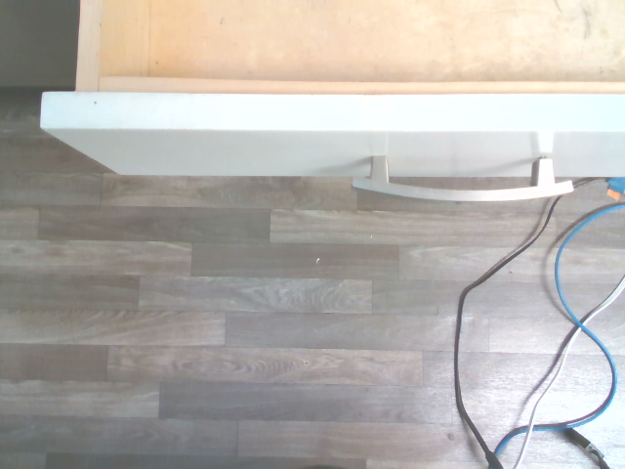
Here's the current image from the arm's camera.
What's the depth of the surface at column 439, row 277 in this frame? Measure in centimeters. About 112.9 cm from the camera.
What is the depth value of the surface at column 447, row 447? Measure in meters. 1.106 m.
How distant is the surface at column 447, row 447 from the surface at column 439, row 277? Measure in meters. approx 0.314 m
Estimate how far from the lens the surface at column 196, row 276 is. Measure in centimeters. The depth is 113.7 cm.
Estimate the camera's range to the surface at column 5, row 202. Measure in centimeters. The depth is 115.9 cm.
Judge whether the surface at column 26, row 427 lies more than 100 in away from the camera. no
